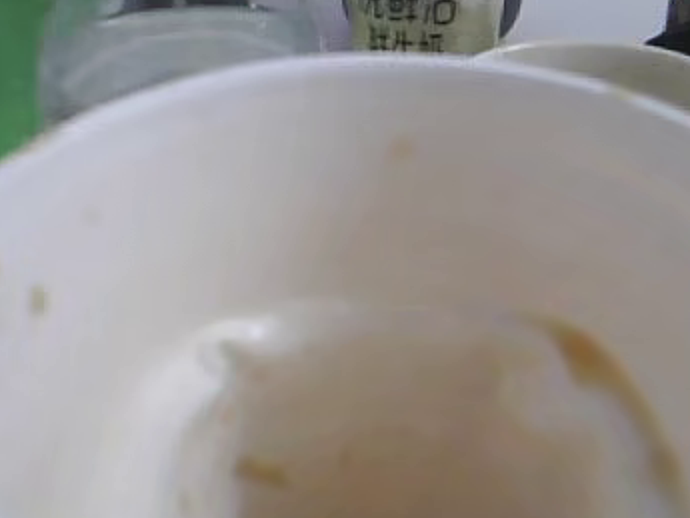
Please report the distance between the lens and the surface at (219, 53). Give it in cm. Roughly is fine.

17

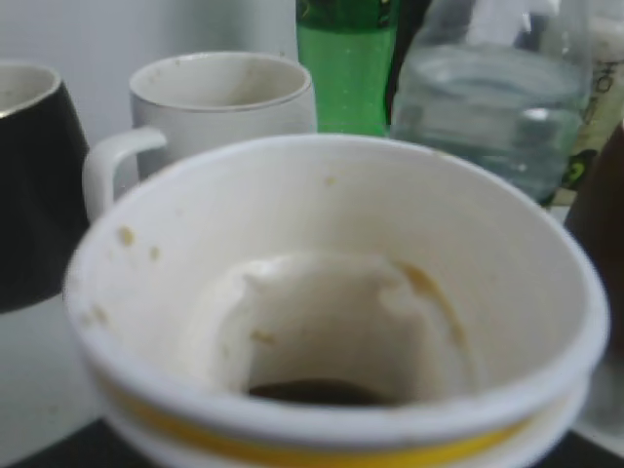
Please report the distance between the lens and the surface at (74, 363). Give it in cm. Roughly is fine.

19

